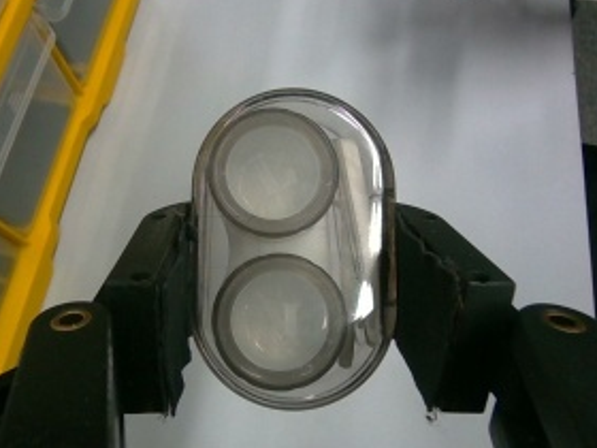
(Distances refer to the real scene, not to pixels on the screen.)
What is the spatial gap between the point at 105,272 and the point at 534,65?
0.371 meters

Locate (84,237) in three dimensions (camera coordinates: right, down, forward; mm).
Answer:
(-155, 10, 319)

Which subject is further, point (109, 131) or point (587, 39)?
point (587, 39)

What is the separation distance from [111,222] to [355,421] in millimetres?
212

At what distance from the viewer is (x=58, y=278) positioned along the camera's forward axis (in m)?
0.307

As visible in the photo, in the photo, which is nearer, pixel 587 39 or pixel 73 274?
pixel 73 274

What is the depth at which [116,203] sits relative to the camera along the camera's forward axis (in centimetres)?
33.0

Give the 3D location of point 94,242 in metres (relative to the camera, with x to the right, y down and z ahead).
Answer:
(-0.146, 0.013, 0.318)

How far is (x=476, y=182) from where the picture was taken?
354 mm

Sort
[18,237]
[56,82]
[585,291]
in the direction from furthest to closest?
1. [585,291]
2. [56,82]
3. [18,237]

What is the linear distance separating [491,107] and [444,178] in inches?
2.96

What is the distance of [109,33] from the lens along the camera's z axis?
35.6 cm

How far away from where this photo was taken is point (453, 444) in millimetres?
289

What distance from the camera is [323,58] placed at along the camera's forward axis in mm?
387

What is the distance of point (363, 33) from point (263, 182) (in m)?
0.356

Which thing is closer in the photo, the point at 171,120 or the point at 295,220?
the point at 295,220

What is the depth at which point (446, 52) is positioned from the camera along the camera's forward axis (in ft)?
1.300

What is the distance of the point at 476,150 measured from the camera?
364 millimetres

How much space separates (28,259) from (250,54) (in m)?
0.236

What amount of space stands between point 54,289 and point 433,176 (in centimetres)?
28.4

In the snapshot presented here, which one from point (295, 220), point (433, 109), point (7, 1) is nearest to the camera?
point (295, 220)

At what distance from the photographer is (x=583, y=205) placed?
35.2cm

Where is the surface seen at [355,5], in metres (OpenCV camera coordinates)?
(0.048, -0.190, 0.410)
